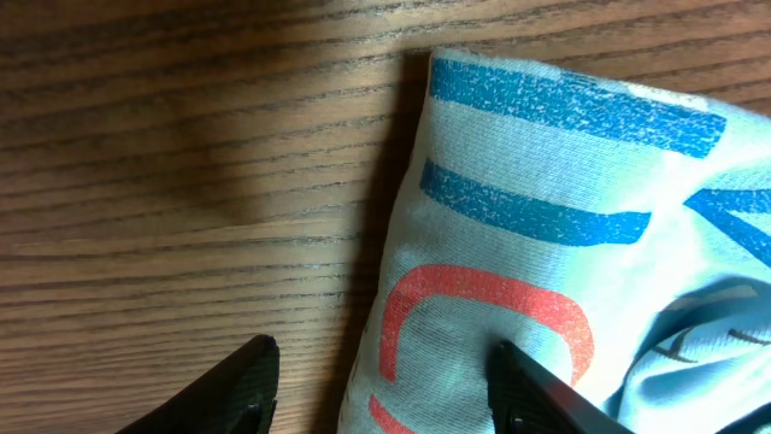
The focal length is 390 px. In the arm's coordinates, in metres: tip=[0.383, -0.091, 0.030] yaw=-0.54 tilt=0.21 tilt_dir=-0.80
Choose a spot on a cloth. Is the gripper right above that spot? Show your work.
Cloth: at (580, 241)
Going straight down, the gripper lands at: (375, 326)
Gap right in the image ≈ 0.040 m
Gap up in the image ≈ 0.032 m
Image right, in the arm's axes = (cos(yaw), sin(yaw)) = (cos(-0.54), sin(-0.54)) = (0.858, -0.514)
Image up, in the arm's axes = (-sin(yaw), cos(yaw)) = (0.514, 0.858)
Move = gap right × image right + gap up × image up = 0.040 × (0.858, -0.514) + 0.032 × (0.514, 0.858) = (0.051, 0.007) m
New position = tip + move = (0.383, -0.091) + (0.051, 0.007) = (0.434, -0.084) m
Length of the move = √(0.051² + 0.007²) = 0.051 m
Lined up (within 0.02 m)? 0.051 ≥ 0.02, so no
